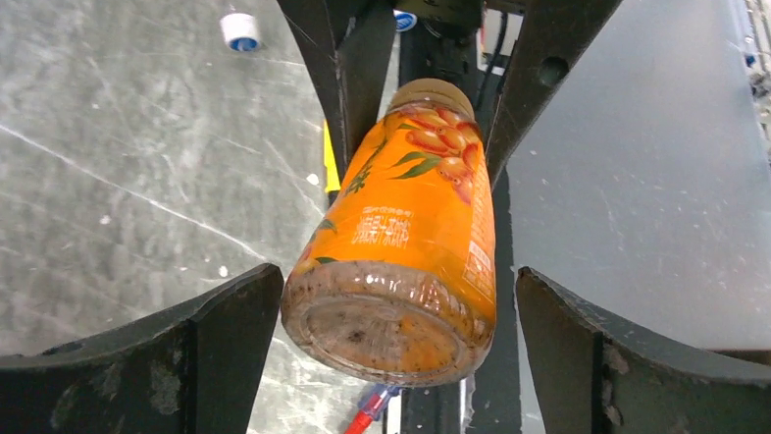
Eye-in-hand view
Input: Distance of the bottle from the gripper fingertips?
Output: Roughly 1.8 in
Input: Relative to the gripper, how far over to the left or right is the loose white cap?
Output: Left: 5.8 in
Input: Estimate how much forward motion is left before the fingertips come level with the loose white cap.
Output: Roughly 10.9 in
